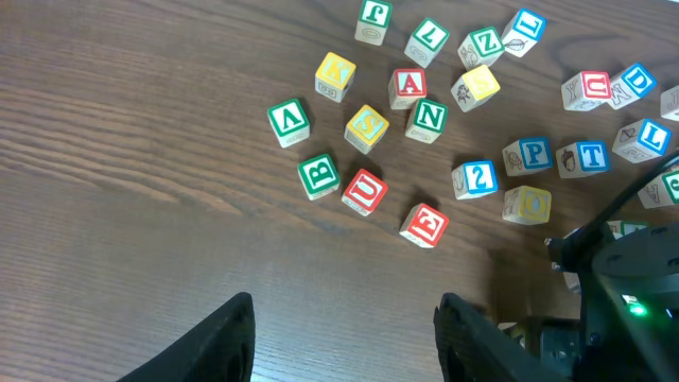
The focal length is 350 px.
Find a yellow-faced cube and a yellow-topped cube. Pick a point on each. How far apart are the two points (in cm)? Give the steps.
Yellow-faced cube: pixel (526, 200), depth ≈ 31.7 cm
Yellow-topped cube: pixel (368, 125), depth ≈ 31.9 cm
Gap in the image plane ≈ 16.2 cm
Depth gap = 31.9 - 31.7 = 0.2 cm
Total distance = √(gap in the image plane² + depth gap²) = √(16.2² + 0.2²) = 16.2 cm
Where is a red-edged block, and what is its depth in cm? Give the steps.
Location: (366, 190)
Edge pixels: (354, 208), (375, 176)
Apparent size = √((375 - 354)² + (208 - 176)²) = 38 px
True size ≈ 3.4 cm
Depth = focal length · true size / apparent size = 350 · 3.4 / 38 = 31.3 cm
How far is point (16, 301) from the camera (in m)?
0.293
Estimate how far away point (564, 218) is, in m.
0.350
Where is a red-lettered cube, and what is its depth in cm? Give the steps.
Location: (425, 223)
Edge pixels: (408, 216), (441, 236)
Apparent size = √((441 - 408)² + (236 - 216)²) = 39 px
True size ≈ 3.3 cm
Depth = focal length · true size / apparent size = 350 · 3.3 / 39 = 29.6 cm
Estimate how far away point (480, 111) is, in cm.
36.5
